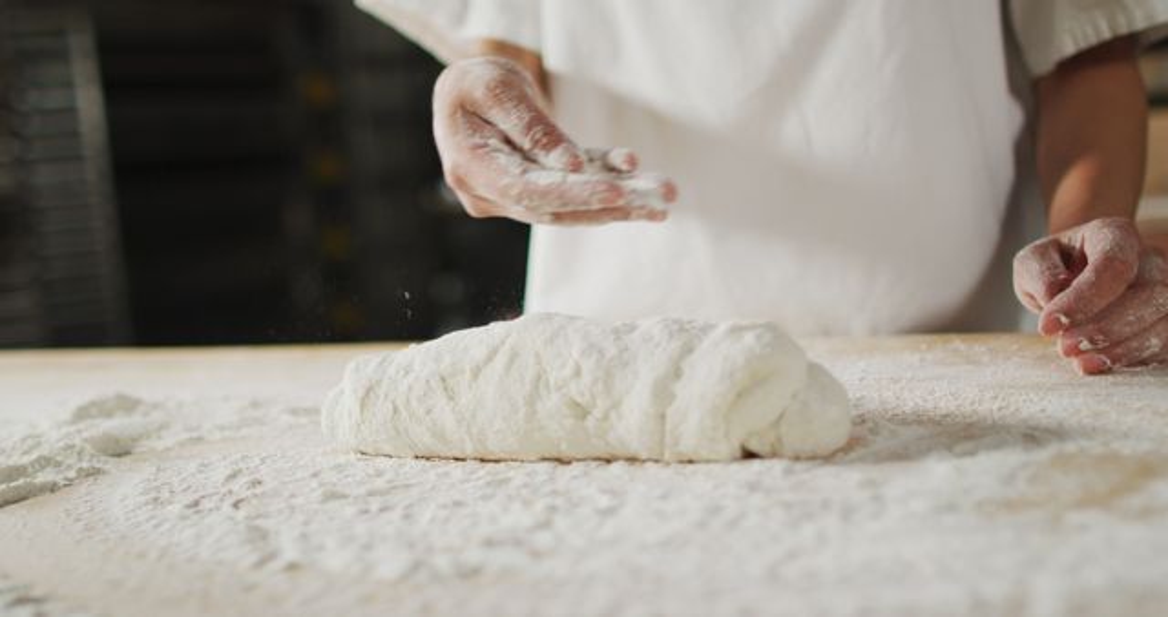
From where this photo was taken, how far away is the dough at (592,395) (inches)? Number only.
38
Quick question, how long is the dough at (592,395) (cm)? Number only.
32
